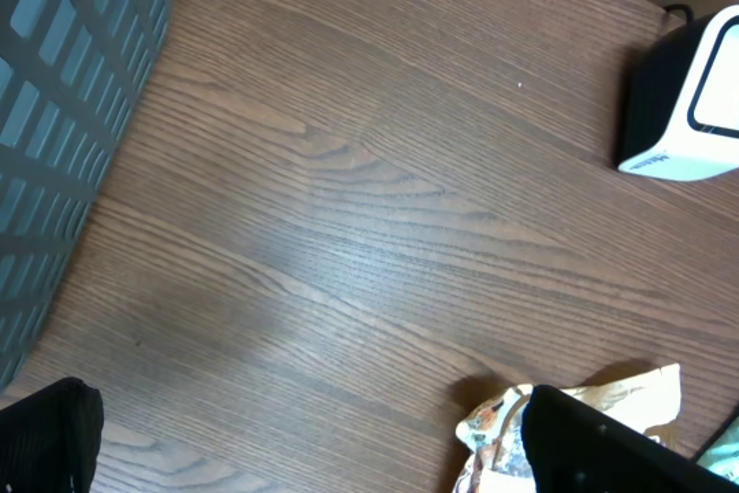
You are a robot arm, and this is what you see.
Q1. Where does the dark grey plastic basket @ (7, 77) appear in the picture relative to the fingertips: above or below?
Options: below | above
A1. above

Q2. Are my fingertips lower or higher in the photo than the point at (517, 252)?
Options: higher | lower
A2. lower

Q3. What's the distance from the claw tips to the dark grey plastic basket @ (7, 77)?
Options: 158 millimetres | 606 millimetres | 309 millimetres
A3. 158 millimetres

